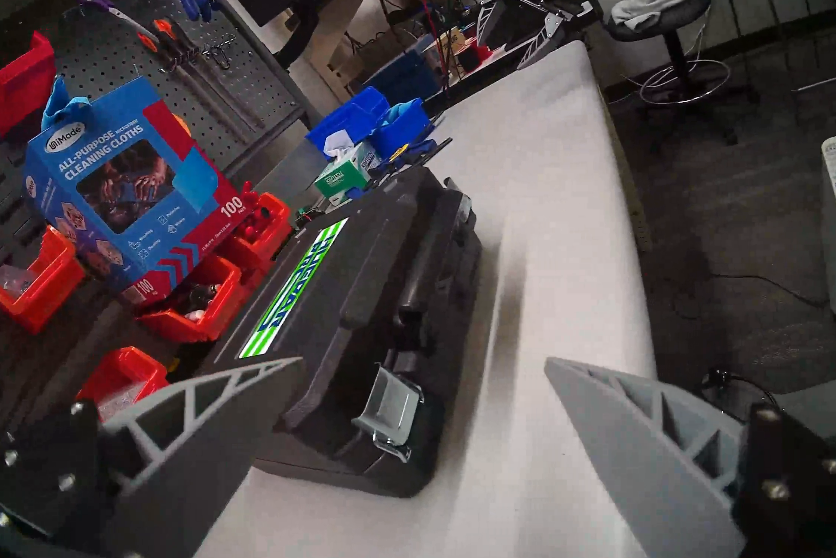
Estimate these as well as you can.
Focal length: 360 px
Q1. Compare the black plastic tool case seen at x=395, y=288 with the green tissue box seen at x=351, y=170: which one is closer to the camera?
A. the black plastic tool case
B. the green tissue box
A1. A

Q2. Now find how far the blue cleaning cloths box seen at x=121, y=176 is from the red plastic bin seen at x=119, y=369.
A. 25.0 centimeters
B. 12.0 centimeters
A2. A

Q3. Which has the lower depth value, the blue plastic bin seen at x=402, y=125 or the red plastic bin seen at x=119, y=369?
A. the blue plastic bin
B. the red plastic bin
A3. B

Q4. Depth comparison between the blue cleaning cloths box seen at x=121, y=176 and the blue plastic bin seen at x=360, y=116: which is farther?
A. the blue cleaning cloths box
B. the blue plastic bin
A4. B

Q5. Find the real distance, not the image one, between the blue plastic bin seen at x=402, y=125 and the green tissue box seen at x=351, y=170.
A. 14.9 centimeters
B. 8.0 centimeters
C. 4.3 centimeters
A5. A

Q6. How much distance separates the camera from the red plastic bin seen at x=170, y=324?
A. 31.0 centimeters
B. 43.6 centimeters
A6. B

